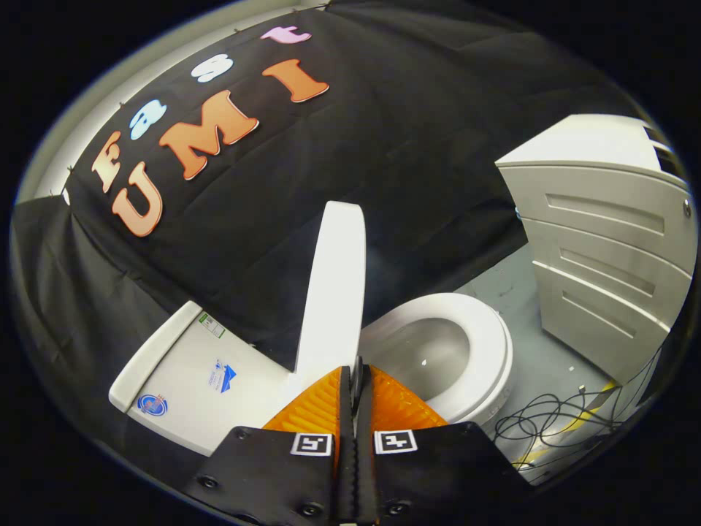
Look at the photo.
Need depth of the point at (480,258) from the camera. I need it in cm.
About 106.1 cm.
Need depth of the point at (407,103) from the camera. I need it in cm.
About 77.4 cm.
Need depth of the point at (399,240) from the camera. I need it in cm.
About 100.4 cm.
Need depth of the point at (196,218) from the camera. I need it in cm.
About 84.0 cm.
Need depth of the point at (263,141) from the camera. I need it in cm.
About 77.3 cm.
